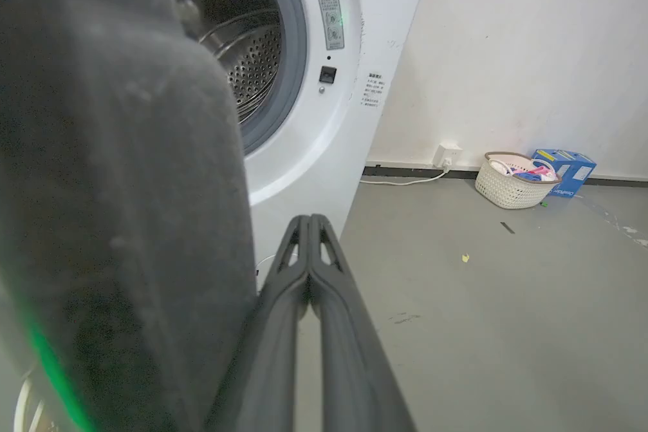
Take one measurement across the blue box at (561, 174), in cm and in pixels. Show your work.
Actual size ≈ 20.8 cm
Opposite edges: (558, 196), (565, 151)
Size in pixels = sqrt((565 - 558)^2 + (196 - 151)^2) = 46 px
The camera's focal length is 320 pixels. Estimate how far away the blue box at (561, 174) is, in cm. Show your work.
Distance = focal length * actual size / size in pixels = 320 * 20.8 / 46 = 144.7 cm
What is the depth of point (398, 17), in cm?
40.3
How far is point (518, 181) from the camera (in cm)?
119.1
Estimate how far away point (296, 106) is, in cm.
46.2
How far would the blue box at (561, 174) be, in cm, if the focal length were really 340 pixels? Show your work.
Distance = focal length * actual size / size in pixels = 340 * 20.8 / 46 = 153.7 cm
